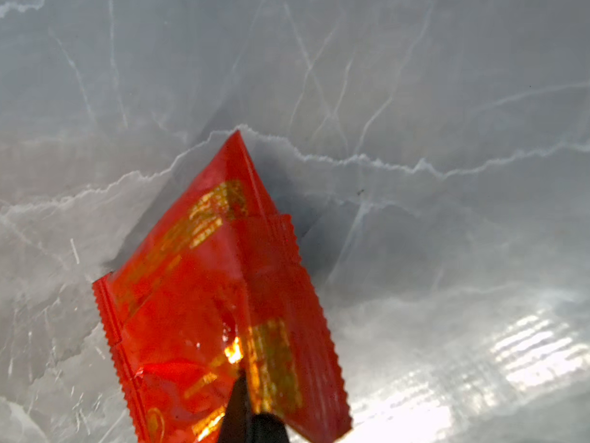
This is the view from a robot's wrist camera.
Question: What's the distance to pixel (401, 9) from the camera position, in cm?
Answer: About 10.3 cm.

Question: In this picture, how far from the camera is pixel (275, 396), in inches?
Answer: About 3.0 in.

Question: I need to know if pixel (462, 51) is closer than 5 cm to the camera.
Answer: No.

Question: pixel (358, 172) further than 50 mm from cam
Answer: Yes.

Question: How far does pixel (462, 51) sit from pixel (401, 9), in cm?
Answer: About 2.2 cm.

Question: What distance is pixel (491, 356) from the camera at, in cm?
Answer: About 11.3 cm.

